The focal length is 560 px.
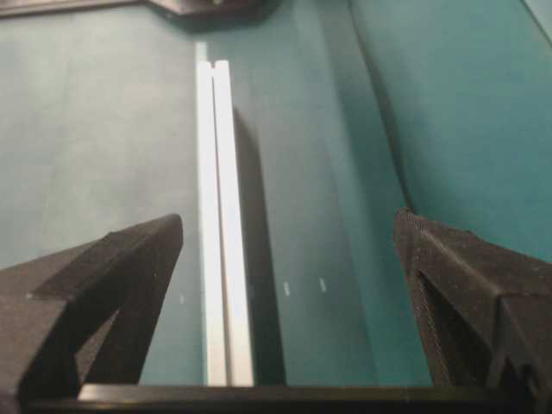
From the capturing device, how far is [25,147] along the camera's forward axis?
1.871 feet

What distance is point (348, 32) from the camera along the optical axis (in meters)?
0.654

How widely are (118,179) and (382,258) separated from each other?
0.259 metres

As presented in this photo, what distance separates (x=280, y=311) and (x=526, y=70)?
385 millimetres

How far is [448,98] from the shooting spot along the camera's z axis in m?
0.580

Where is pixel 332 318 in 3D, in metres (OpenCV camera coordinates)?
(0.047, 0.082, 0.441)

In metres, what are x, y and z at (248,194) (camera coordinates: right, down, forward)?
(-0.022, -0.019, 0.519)

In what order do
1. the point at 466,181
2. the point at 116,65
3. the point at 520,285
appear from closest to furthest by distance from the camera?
the point at 520,285 → the point at 466,181 → the point at 116,65

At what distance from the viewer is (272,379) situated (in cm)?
41.4

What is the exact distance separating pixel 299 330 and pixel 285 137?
0.682ft

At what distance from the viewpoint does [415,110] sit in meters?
0.572

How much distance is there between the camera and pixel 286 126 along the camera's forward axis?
56.8 centimetres

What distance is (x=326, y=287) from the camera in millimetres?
458

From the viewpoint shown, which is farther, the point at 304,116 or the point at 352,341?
the point at 304,116

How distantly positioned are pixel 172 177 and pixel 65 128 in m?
0.140

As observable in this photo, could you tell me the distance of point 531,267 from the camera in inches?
3.97

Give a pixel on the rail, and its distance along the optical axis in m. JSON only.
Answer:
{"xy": [220, 224], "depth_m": 0.441}

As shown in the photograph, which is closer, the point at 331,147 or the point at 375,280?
the point at 375,280
